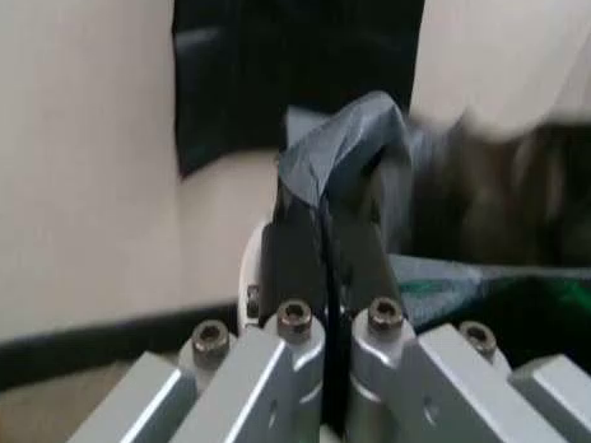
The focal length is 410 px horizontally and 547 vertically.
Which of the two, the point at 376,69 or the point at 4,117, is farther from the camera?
the point at 376,69

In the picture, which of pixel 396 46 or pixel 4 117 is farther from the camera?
pixel 396 46

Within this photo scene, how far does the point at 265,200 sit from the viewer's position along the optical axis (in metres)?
0.542

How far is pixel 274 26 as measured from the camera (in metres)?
0.435

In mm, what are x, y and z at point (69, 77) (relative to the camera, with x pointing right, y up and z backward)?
(-225, 108, -397)

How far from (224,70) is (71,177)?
0.613 feet

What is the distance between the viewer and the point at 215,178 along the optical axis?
19.75 inches

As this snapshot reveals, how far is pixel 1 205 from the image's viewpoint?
413mm

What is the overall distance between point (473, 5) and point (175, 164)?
1.291 feet

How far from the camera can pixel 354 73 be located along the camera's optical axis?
0.487 metres

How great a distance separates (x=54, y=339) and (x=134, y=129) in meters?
0.220

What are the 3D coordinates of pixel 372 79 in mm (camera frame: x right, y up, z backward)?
(93, 128, -496)

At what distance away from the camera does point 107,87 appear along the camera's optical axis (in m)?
0.415

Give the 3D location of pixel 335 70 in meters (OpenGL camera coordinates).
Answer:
(0.047, 0.131, -0.479)

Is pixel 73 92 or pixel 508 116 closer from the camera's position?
pixel 73 92

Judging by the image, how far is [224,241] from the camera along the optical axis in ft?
1.758

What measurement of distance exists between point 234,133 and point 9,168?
9.20 inches

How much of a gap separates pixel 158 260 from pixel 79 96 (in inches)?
6.82

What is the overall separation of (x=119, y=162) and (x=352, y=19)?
11.30 inches

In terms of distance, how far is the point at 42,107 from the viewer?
39.7 cm

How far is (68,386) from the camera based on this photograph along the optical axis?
49.7 cm
